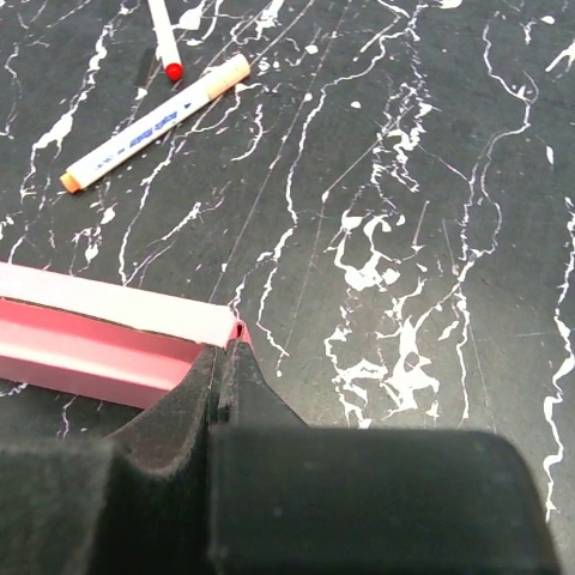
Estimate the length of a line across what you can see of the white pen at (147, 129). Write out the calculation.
Real span ~ 12.1 cm
Edge pixels: (65, 185), (246, 62)
Apparent span = sqrt((246 - 65)**2 + (185 - 62)**2) = 219 px
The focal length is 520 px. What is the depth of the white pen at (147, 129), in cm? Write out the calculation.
Distance = focal length * real span / apparent span = 520 * 12.1 / 219 = 28.7 cm
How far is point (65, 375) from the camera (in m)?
0.169
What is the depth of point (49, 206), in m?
0.276
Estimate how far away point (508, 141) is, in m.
0.266
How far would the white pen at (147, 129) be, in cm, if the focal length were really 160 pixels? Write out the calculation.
Distance = focal length * real span / apparent span = 160 * 12.1 / 219 = 8.8 cm
